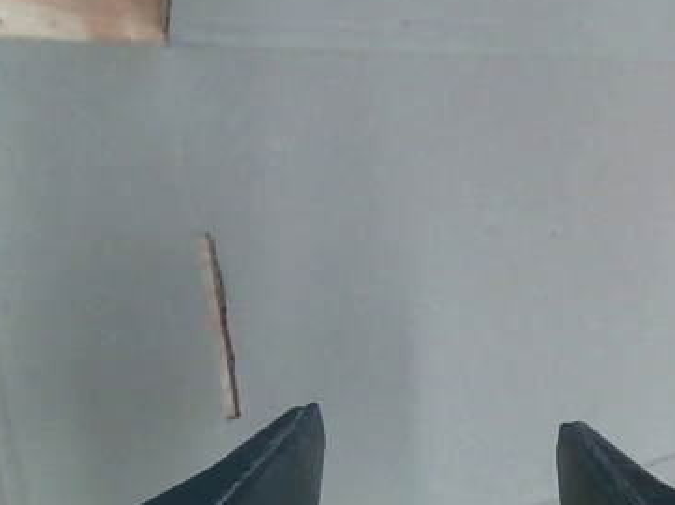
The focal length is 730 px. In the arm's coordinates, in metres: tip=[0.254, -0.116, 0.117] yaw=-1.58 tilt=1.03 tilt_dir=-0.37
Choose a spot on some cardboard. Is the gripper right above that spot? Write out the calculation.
Cardboard: pixel (489, 213)
Spot straight below the gripper: (278, 404)
Error right in the image ≈ 0.081 m
Error up in the image ≈ 0.075 m
Image right, in the arm's axes = (cos(yaw), sin(yaw)) = (cos(-1.58), sin(-1.58)) = (-0.009, -1.000)
Image up, in the arm's axes = (-sin(yaw), cos(yaw)) = (1.000, -0.009)
Move = error right * image right + error up * image up = 0.081 * (-0.009, -1.000) + 0.075 * (1.000, -0.009) = (0.074, -0.082) m
New position = tip + move = (0.254, -0.116) + (0.074, -0.082) = (0.328, -0.198) m
Length of the move = sqrt(0.074^2 + (-0.082)^2) = 0.110 m
Lined up (within 0.02 m)? 0.110 >= 0.02, so no
